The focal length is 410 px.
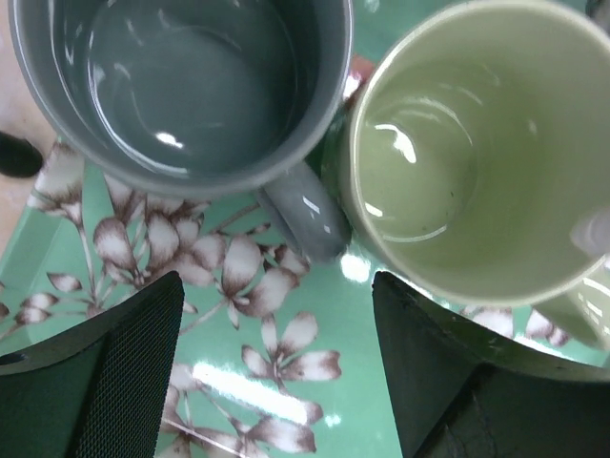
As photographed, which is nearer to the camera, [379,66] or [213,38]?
[379,66]

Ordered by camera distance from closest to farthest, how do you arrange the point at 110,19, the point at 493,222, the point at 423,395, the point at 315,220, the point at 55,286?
the point at 423,395 < the point at 315,220 < the point at 110,19 < the point at 493,222 < the point at 55,286

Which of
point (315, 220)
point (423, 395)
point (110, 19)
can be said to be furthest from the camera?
point (110, 19)

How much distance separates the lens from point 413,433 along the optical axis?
108mm

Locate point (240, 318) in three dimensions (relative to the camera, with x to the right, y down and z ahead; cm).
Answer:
(-3.3, 4.5, 20.7)

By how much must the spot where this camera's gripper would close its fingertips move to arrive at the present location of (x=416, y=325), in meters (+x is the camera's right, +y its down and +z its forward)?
(0.038, 0.005, -0.043)

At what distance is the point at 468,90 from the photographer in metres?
0.174

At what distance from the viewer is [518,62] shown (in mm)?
140

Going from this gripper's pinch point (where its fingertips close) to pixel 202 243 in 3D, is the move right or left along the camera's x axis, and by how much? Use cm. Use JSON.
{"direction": "left", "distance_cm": 4.1}

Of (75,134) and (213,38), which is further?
(213,38)

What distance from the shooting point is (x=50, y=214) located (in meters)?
0.188

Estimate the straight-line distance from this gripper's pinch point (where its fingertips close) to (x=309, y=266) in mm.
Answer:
60

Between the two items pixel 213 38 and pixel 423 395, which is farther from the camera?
pixel 213 38

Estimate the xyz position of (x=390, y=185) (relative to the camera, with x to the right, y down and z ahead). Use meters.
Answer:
(0.042, -0.021, 0.207)

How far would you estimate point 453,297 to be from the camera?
0.121 m

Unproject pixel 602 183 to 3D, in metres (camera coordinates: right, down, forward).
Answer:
(0.091, -0.014, 0.131)

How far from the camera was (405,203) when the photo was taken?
208mm

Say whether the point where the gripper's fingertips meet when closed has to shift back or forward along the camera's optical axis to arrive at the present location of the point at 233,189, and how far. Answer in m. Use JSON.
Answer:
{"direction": "back", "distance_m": 0.035}

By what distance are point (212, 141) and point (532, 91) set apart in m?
0.126

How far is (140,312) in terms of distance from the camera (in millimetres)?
101

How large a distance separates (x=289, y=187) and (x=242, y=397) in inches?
5.26

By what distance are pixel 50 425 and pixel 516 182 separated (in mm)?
172

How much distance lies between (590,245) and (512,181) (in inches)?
2.04

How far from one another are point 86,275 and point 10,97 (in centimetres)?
9.5

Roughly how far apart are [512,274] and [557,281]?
0.040ft

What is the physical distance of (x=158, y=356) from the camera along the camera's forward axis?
115mm

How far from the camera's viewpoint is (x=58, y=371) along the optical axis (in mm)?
63
